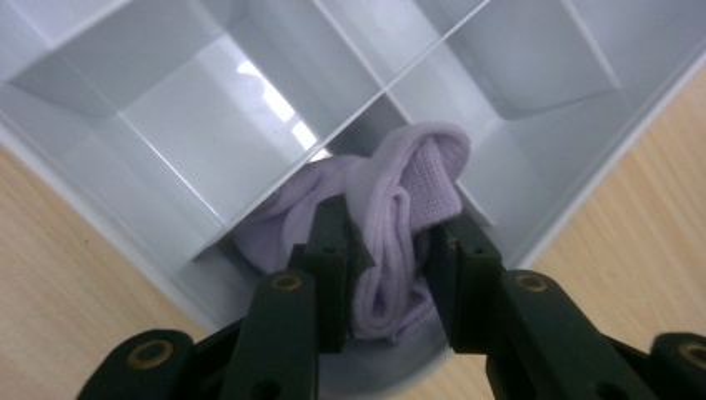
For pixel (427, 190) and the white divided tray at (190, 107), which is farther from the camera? the white divided tray at (190, 107)
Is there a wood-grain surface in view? Yes, a light wood-grain surface is visible around the edges.
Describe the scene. A black gripper reaches into a pale, divided plastic container and is closed around a crumpled lilac piece of knitted fabric. The other visible compartments look empty. The container rests on a light surface with a wood-grain look.
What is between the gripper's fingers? A crumpled lilac sock-like cloth
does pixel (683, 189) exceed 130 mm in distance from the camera yes
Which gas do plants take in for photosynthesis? Plants take in carbon dioxide for photosynthesis.
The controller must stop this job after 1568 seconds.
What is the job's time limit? The job's time limit is 1568 seconds.
